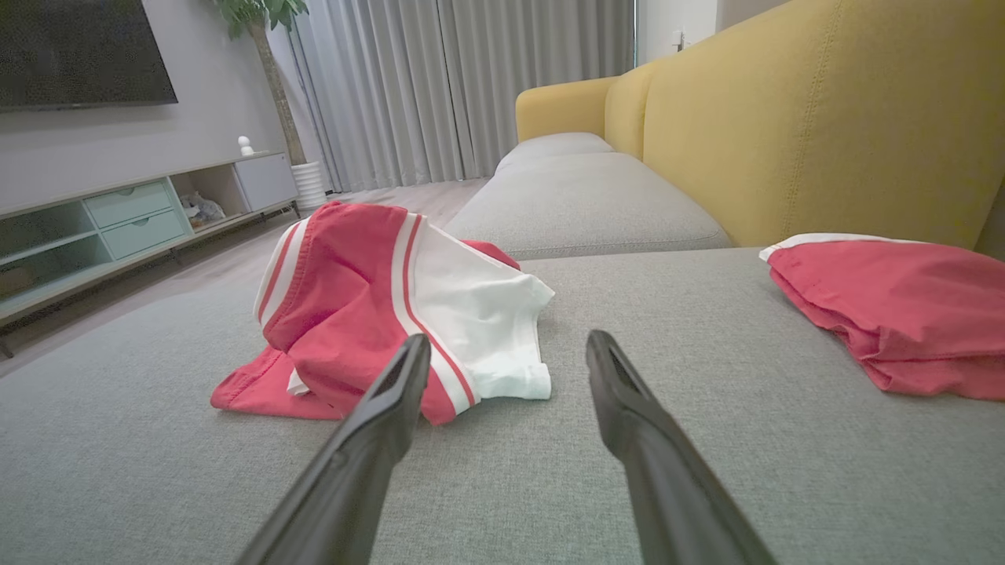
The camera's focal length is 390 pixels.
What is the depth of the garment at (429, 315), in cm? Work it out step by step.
Physical span ≈ 20.2 cm
Edges: (254, 306), (536, 322)
Span in pixels = √((536 - 254)² + (322 - 306)²) = 282 px
Depth = focal length × physical span / span in pixels = 390 × 20.2 / 282 = 27.9 cm
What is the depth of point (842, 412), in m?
0.216
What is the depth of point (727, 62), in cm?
72.5
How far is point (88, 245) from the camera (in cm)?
168.2
